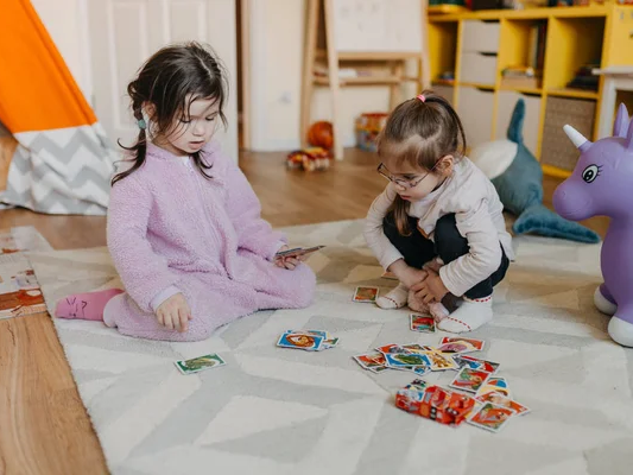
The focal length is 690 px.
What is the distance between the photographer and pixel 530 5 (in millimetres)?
3797

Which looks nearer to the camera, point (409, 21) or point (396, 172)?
point (396, 172)

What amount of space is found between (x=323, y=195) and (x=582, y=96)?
1458mm

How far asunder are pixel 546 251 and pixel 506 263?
61 cm

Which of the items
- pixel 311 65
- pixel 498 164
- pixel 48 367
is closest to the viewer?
pixel 48 367

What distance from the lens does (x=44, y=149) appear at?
253 centimetres

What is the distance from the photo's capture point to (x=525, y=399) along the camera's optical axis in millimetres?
1248

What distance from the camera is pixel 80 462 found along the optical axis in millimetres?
1069

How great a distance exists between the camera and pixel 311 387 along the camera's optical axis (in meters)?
1.28

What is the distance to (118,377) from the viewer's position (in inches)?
51.8

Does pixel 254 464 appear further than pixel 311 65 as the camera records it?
No

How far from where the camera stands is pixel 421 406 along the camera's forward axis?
46.4 inches

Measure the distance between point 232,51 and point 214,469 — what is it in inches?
97.8

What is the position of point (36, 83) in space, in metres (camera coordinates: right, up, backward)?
(-1.03, 0.57, -2.54)

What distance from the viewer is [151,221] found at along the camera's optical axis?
1551mm

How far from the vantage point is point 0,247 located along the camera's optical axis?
7.01 feet

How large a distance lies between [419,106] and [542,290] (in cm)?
69

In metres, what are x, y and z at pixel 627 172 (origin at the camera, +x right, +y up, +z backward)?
(0.65, 0.14, -1.43)

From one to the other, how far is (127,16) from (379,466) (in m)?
2.59

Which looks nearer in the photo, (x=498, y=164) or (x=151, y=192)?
(x=151, y=192)

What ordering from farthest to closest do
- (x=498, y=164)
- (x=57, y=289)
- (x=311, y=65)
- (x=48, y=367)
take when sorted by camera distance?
1. (x=311, y=65)
2. (x=498, y=164)
3. (x=57, y=289)
4. (x=48, y=367)

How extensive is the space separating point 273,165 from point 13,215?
1439mm

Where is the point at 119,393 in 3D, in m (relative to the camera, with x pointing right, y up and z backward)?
(-0.36, -0.28, -1.25)
